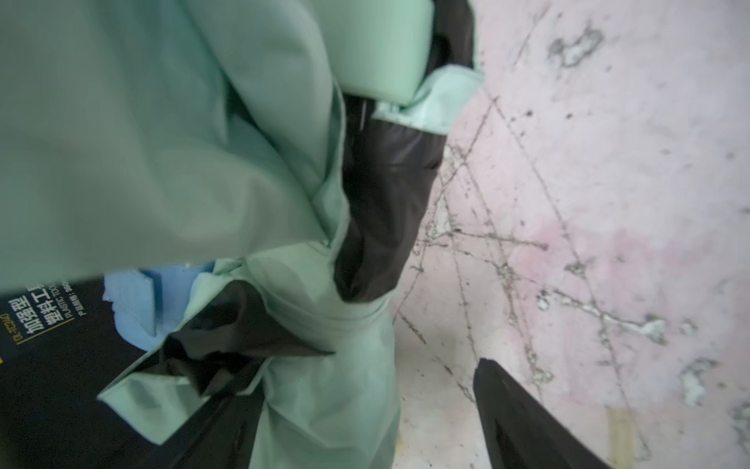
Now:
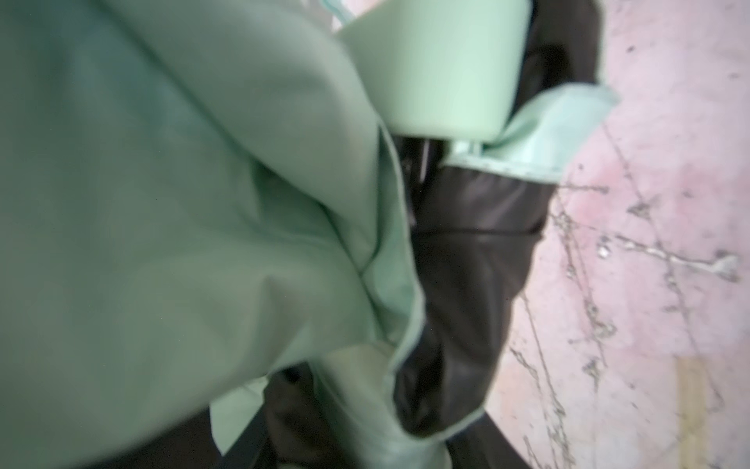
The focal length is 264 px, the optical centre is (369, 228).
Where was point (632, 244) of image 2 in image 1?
[568, 300]
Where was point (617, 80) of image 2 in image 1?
[555, 143]
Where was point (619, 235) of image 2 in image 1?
[557, 290]
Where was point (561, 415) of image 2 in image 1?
hidden
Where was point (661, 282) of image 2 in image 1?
[595, 338]
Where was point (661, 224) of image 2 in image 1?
[596, 284]
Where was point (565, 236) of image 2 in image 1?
[507, 286]
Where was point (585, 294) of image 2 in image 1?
[525, 341]
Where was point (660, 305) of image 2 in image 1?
[594, 359]
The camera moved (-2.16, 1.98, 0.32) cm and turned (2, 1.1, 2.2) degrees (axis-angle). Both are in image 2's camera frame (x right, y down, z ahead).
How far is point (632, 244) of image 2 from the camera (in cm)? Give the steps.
In image 1: (568, 300)
Lens distortion: small
Without the rotation = (568, 300) rotated by (-2, -1.1, -2.2) degrees = (565, 301)
Shift in x = 565 - 632 = -67 px
Pixels from centre = 565 - 369 = 196 px
Depth = (focal length · move right - pixels from centre · move ahead) / shift = (264 · (-2.16) - 196 · 0.32) / (-67) = (-570.24 - 62.72) / (-67) = -632.96 / (-67) = 9.4 cm
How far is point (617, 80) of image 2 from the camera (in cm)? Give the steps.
In image 1: (555, 143)
Lens distortion: small, but non-square pixels can throw off triangulation
Depth ≈ 8.5 cm
